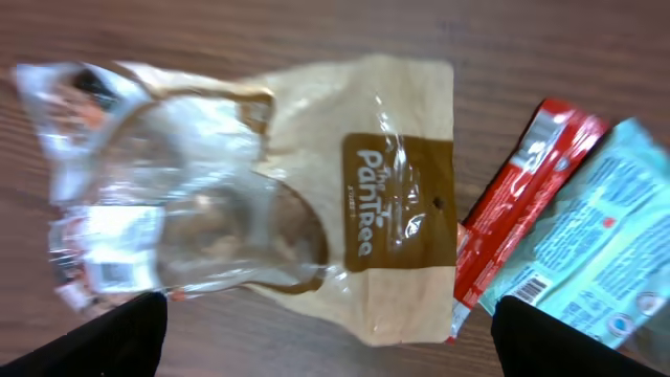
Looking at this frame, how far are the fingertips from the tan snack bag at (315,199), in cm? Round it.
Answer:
approx. 8 centimetres
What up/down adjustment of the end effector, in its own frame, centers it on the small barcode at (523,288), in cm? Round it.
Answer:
down: 6 centimetres
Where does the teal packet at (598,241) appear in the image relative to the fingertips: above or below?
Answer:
above
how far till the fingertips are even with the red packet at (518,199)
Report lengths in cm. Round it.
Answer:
approx. 10 centimetres
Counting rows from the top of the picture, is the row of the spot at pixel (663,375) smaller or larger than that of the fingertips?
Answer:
larger
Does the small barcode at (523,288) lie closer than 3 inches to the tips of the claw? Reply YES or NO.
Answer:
NO
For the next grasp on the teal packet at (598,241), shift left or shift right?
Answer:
right
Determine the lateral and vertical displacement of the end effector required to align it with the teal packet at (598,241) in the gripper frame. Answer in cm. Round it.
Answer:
right: 14 centimetres; down: 3 centimetres
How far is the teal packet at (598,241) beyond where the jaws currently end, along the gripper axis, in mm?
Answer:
approx. 81 millimetres
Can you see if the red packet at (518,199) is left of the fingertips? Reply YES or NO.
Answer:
NO
